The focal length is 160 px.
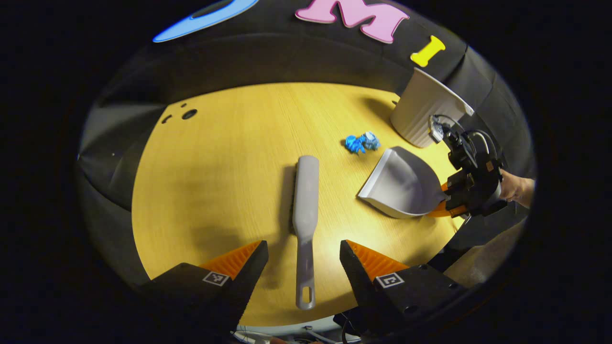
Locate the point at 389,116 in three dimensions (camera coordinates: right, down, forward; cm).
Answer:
(30.2, -24.0, 45.3)

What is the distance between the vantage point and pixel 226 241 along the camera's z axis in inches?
7.76

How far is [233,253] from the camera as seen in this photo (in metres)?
0.107

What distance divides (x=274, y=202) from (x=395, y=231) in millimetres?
242

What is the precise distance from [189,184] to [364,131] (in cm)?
43.5

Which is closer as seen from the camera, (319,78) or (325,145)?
(325,145)

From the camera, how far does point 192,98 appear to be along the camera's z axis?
0.354 m

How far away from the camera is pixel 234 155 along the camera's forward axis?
0.277 metres

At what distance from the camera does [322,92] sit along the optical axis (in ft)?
1.460

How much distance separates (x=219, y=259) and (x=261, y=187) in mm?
170

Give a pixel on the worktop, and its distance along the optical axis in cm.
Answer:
[224,157], 27.0 cm

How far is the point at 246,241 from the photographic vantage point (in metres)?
0.204

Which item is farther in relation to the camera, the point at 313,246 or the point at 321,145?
the point at 321,145

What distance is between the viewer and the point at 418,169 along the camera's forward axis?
1.021 feet

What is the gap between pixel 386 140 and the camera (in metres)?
0.377

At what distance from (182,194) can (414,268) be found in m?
0.343

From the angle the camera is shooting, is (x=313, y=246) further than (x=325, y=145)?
No

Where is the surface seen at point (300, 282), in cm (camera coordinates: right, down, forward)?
(-0.6, 13.1, 12.6)
